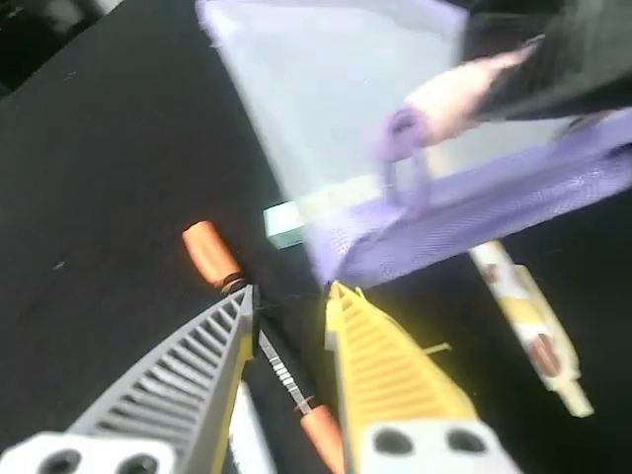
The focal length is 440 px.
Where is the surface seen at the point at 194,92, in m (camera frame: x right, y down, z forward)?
(-0.106, -0.126, 0.392)

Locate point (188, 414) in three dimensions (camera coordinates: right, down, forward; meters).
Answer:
(-0.024, 0.033, 0.083)

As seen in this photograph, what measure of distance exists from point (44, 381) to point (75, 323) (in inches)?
1.66

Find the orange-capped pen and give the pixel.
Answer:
[209,252]

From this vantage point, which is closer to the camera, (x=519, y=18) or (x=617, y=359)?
(x=519, y=18)

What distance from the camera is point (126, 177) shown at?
0.370 m

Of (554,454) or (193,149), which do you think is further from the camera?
(193,149)

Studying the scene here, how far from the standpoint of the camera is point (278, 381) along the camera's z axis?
0.757 feet

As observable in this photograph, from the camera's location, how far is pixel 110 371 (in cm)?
28.4

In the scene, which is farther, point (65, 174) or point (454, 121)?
point (65, 174)

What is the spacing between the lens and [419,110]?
0.106 meters

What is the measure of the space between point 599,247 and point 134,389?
0.642 feet

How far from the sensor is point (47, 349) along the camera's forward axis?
0.322 meters

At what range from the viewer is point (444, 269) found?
22.5 centimetres

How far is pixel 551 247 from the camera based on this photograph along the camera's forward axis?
20.7cm

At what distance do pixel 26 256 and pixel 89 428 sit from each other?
0.348m

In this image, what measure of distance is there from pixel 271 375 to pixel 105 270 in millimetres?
178

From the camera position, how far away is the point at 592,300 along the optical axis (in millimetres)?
186
